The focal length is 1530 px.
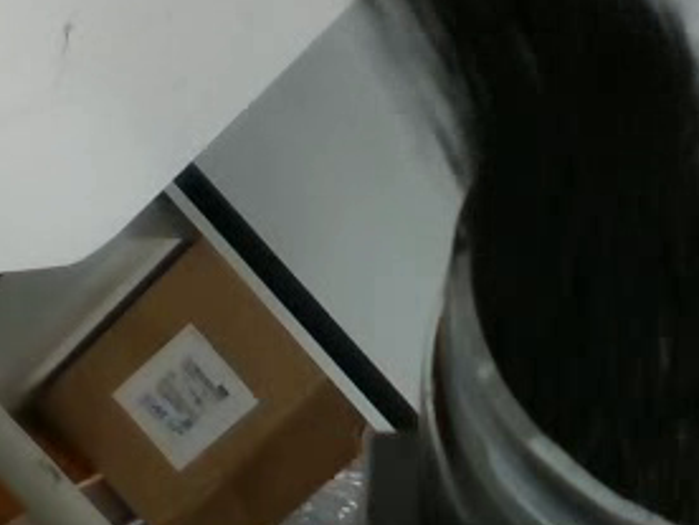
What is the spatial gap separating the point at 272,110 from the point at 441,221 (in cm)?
16.3

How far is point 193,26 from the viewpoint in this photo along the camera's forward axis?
2.203 feet

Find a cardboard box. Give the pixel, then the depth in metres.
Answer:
[188, 384], 1.390 metres

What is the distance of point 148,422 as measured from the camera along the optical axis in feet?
4.610

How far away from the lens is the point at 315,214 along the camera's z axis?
123.2cm

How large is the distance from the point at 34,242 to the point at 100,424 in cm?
69.1

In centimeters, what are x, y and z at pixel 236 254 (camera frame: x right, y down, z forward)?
(-7.5, -0.5, 101.8)

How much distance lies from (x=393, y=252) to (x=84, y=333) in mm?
333

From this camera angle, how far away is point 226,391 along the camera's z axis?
1.379 meters

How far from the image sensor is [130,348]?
4.613 ft

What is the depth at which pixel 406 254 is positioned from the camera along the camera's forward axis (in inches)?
47.90

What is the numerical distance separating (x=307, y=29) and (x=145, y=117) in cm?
11.5

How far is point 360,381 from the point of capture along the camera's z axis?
978mm

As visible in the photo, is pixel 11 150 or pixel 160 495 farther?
pixel 160 495

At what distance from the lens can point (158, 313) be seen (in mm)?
1395

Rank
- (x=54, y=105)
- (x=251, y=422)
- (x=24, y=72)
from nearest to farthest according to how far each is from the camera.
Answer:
(x=24, y=72) → (x=54, y=105) → (x=251, y=422)

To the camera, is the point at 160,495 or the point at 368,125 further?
the point at 160,495

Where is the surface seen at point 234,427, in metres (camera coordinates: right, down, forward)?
(-0.104, 0.149, 1.379)
